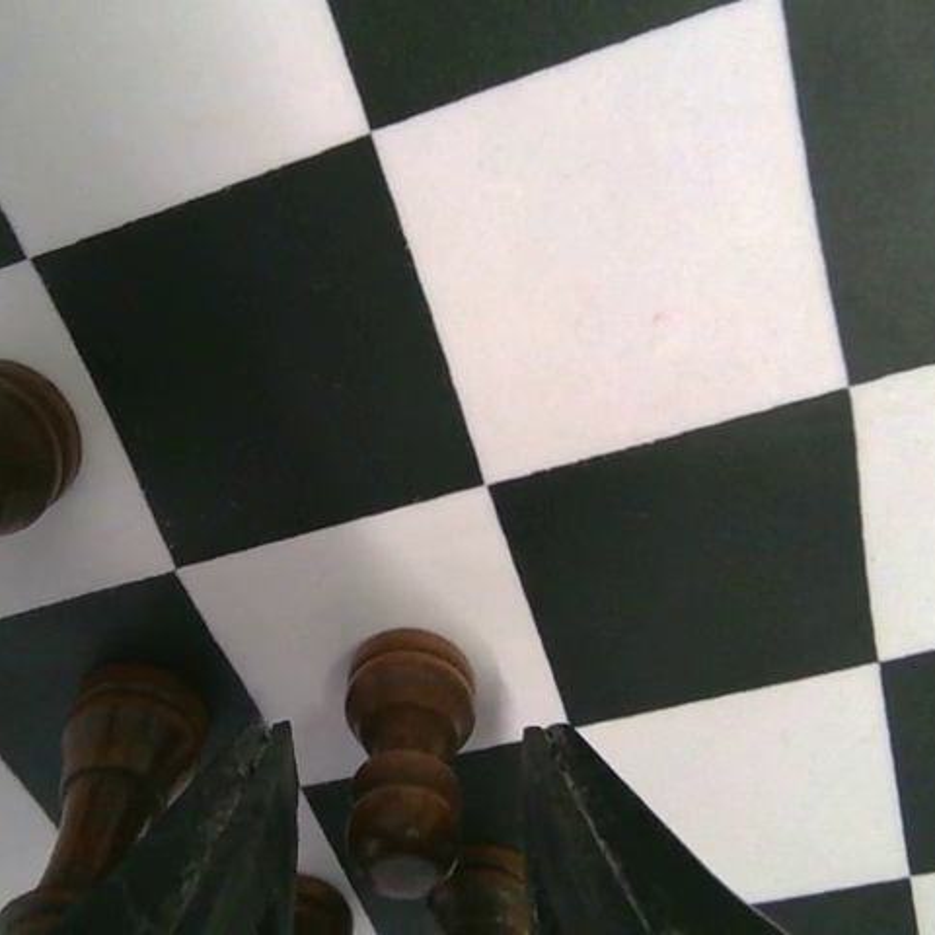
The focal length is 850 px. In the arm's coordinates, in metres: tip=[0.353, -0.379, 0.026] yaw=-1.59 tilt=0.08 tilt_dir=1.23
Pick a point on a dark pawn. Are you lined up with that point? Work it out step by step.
Dark pawn: pixel (410, 704)
Where the gripper would land: (407, 770)
Gap right in the picture ≈ 0.000 m
Gap up in the picture ≈ 0.007 m
Picture right, in the arm's axes = (cos(yaw), sin(yaw)) = (cos(-1.59), sin(-1.59)) = (-0.019, -1.000)
Picture up, in the arm's axes = (-sin(yaw), cos(yaw)) = (1.000, -0.019)
Move = gap right · picture right + gap up · picture up = 0.000 · (-0.019, -1.000) + 0.007 · (1.000, -0.019) = (0.007, 0.000) m
New position = tip + move = (0.353, -0.379) + (0.007, 0.000) = (0.360, -0.379) m
Length of the move = √(0.007² + 0.000²) = 0.007 m
Lined up (within 0.02 m)? 0.007 < 0.02, so yes
